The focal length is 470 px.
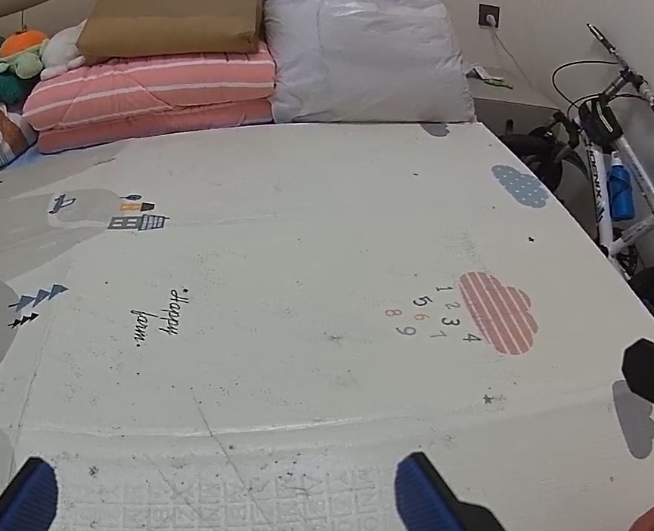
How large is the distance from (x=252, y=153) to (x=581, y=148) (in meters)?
1.01

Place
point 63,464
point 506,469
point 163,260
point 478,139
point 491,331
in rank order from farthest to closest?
point 478,139, point 163,260, point 491,331, point 506,469, point 63,464

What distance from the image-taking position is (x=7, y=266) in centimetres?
64.4

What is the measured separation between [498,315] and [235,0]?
85.4cm

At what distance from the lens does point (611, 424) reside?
0.48m

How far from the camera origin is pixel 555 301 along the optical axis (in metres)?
0.65

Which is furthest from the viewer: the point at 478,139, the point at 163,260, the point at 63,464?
the point at 478,139

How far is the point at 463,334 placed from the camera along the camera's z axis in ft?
1.93

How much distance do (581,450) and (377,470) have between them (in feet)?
0.83

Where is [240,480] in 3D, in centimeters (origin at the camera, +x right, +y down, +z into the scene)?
(-8.0, 21.0, 41.6)

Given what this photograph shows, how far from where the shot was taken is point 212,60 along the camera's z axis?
3.165 ft

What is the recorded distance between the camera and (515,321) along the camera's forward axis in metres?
0.61

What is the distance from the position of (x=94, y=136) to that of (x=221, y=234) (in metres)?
0.54

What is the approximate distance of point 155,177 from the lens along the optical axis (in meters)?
0.85

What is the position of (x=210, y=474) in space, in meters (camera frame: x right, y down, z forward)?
(-0.111, 0.207, 0.417)

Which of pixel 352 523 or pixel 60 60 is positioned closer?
pixel 352 523

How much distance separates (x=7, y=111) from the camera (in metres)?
0.96

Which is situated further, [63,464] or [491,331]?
[491,331]

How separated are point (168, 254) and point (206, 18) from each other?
1.950ft

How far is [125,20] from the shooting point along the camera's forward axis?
0.91 m

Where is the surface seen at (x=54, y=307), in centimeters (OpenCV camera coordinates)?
(-37.3, 4.9, 56.0)

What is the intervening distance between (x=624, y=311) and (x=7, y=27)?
71.87 inches
